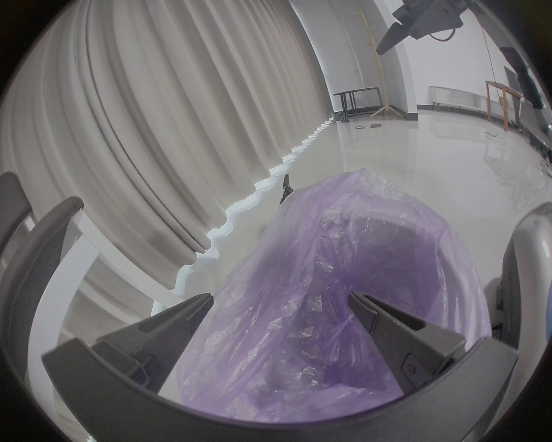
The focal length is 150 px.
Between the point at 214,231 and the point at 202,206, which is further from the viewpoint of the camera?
the point at 214,231

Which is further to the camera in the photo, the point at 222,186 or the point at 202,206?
the point at 222,186

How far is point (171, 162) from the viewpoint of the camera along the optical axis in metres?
0.494

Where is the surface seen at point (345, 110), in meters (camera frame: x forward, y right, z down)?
(1.687, 1.001, -1.590)

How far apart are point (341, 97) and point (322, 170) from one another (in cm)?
173.3

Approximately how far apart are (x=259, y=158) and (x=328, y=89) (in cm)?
237.8

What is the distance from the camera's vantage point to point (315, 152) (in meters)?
1.117

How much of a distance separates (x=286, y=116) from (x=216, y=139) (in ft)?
2.500

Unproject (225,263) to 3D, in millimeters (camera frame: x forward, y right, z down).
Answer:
(551, -195, 163)

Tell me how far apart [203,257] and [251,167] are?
22.52 inches

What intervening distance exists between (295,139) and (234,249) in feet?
3.614

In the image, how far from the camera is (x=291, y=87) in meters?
1.070

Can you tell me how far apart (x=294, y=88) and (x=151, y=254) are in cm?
168.7

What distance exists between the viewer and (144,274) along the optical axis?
0.199 metres

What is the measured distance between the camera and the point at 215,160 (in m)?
0.685

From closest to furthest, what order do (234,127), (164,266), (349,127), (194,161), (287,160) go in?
(164,266) < (194,161) < (234,127) < (287,160) < (349,127)

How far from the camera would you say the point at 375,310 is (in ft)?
0.201

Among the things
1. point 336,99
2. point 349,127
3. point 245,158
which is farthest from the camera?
point 336,99

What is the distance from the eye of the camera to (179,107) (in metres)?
0.500

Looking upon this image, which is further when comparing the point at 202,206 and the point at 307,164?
the point at 307,164

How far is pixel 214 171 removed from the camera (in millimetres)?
709

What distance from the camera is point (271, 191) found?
85.3cm

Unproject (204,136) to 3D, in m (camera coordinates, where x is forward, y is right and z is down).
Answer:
(0.612, -0.341, -0.406)
